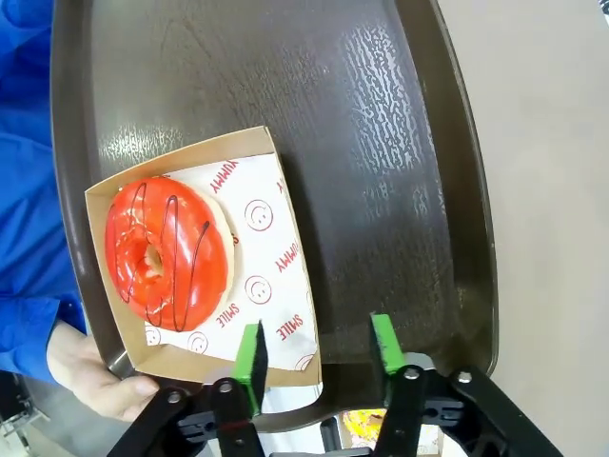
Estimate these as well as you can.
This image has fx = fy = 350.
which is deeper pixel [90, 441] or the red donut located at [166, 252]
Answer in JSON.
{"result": "pixel [90, 441]"}
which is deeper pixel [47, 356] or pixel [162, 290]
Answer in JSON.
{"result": "pixel [47, 356]"}
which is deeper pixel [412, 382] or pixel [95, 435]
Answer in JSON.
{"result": "pixel [95, 435]"}
